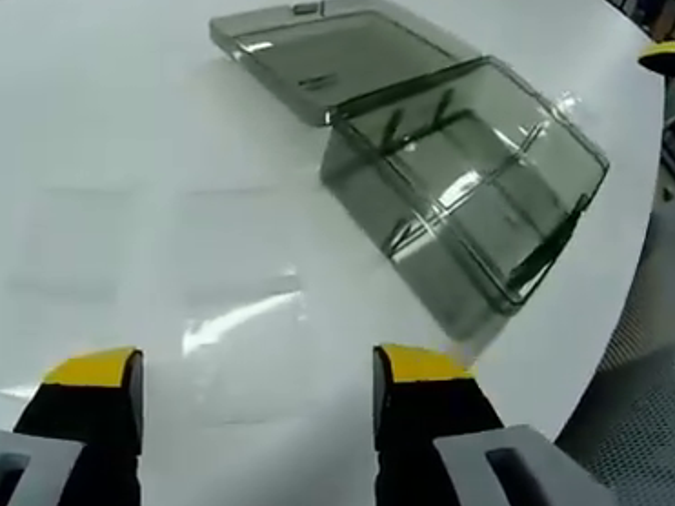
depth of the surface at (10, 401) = 10.2 centimeters.
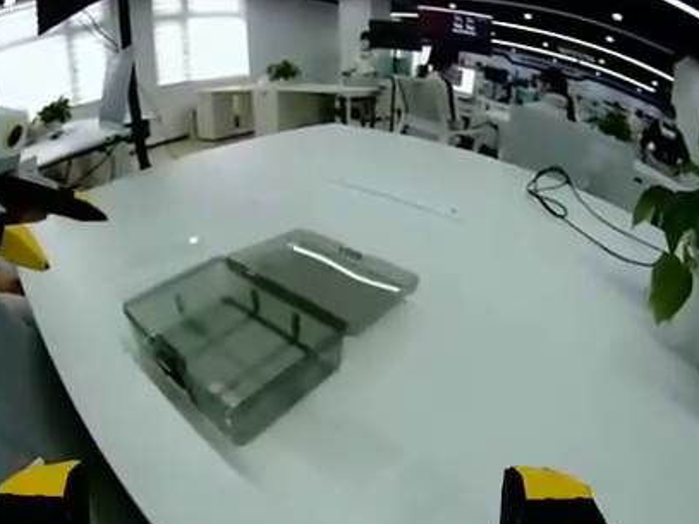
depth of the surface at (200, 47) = 415.5 centimeters.
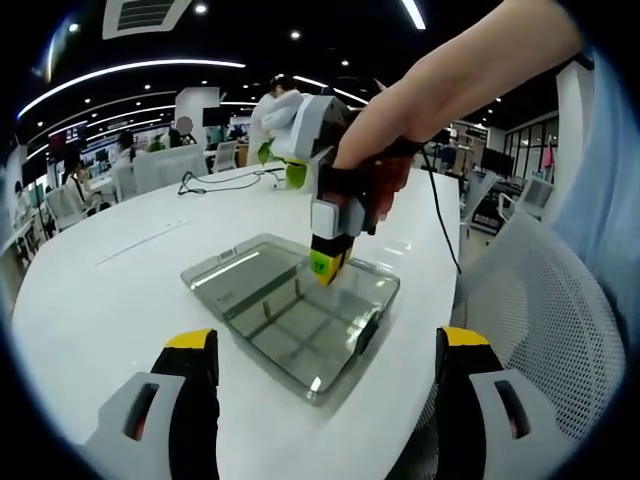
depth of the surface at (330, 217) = 16.5 centimeters.
